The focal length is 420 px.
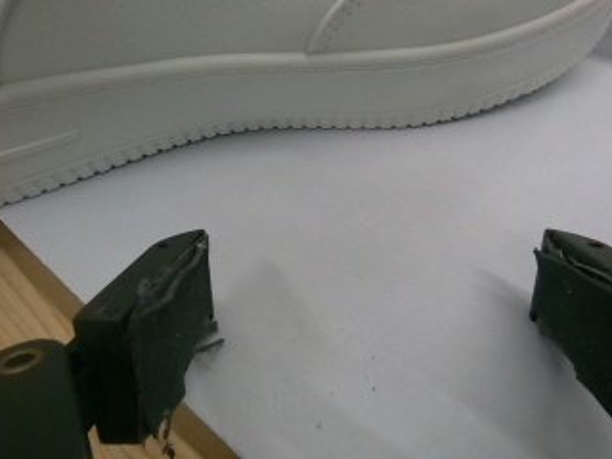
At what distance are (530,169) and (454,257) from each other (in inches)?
1.79

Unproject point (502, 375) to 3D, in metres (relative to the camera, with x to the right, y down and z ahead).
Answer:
(0.044, 0.033, 0.091)

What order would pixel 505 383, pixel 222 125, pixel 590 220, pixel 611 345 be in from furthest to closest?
1. pixel 222 125
2. pixel 590 220
3. pixel 505 383
4. pixel 611 345

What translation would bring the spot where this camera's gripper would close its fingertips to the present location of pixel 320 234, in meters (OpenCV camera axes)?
(-0.013, -0.005, 0.008)

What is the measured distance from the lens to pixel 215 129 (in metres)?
0.139

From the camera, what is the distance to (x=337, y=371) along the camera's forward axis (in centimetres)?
9.5

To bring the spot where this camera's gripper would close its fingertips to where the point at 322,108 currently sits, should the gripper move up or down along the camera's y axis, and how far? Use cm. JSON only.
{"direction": "up", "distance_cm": 4.6}

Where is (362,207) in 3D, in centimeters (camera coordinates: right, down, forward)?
(1.7, -0.7, 12.4)

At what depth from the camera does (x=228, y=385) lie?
95 millimetres

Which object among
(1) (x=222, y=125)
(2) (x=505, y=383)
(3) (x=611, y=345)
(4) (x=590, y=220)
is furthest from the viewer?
(1) (x=222, y=125)

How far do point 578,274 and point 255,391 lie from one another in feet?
0.230

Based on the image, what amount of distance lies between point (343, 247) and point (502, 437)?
5.8 cm

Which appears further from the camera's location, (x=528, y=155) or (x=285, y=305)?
(x=528, y=155)

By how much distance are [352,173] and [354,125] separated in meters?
0.020

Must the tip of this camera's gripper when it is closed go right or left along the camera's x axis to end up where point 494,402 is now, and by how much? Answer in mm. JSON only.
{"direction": "right", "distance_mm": 24}

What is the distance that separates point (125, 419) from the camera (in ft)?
0.207

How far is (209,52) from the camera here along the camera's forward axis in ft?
0.383

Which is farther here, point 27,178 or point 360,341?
point 27,178

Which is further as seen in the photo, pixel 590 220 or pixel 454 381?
pixel 590 220

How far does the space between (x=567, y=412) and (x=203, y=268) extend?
82mm

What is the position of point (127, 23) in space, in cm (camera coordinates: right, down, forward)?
(-4.4, -5.1, 10.6)

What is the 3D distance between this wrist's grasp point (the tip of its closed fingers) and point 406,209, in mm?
21

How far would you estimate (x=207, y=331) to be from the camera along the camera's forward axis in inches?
4.02

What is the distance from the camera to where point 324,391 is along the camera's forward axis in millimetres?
92

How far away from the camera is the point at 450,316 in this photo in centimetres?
10.1

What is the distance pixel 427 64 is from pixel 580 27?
2.24 inches

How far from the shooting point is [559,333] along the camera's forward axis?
0.078m
